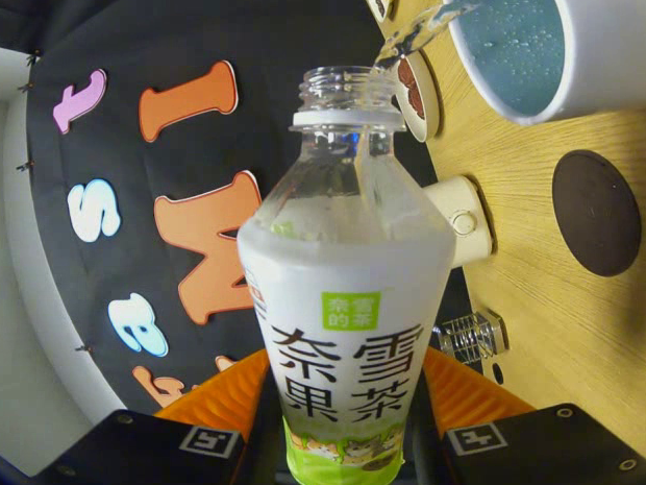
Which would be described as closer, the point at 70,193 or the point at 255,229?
the point at 255,229

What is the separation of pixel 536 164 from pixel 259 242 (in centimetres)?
25.6

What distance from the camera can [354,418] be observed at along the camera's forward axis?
99 millimetres

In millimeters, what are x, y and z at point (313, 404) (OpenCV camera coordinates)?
(-4, 60, 99)

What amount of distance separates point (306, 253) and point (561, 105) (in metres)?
0.07

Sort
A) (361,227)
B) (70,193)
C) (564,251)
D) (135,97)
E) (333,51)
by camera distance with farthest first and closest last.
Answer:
(70,193)
(135,97)
(333,51)
(564,251)
(361,227)

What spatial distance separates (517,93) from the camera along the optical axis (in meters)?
0.09

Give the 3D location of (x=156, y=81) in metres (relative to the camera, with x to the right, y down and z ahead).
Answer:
(-0.453, -0.467, 0.732)

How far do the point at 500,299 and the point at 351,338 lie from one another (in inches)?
16.97

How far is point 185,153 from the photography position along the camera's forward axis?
0.74 meters

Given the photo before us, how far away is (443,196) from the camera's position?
0.40m

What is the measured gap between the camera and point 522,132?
0.787 feet

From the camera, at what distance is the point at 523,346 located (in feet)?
1.22

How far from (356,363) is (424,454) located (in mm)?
37

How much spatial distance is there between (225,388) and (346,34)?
780 mm

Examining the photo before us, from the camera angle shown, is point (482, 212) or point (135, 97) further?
point (135, 97)

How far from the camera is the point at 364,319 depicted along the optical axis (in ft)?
0.26

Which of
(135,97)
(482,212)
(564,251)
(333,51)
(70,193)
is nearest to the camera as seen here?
(564,251)

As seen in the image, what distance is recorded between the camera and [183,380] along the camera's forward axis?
2.953ft

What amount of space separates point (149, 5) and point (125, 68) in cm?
26.0

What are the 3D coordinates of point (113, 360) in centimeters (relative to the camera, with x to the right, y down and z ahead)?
(-76.0, 51.2, 99.9)

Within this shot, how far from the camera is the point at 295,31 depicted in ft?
2.10
